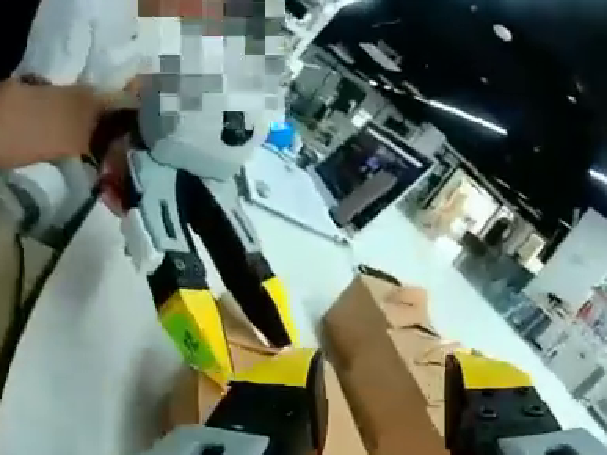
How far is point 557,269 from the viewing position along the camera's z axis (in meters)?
3.784

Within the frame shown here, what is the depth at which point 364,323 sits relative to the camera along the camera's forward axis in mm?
344

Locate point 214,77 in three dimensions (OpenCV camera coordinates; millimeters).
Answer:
(-53, -79, 165)

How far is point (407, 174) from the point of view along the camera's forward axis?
26.40 inches

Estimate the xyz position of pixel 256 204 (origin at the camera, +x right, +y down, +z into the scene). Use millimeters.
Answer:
(-85, -39, 589)

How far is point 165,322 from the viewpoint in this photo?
0.156 meters

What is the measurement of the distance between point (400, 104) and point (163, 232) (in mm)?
5634

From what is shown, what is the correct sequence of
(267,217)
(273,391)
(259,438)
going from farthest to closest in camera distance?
(267,217)
(273,391)
(259,438)

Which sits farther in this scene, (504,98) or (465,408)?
(504,98)

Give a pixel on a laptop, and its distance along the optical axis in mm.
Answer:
(370, 167), 773 mm

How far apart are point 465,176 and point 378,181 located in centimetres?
487.3

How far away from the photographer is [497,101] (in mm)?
3618

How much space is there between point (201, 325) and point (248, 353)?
0.043 metres

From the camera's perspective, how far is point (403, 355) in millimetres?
275

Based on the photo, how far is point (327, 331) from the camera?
1.290 feet

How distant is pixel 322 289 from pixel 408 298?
0.151 m

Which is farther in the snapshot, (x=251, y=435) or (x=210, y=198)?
(x=210, y=198)

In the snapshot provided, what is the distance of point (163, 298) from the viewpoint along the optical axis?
0.157 meters
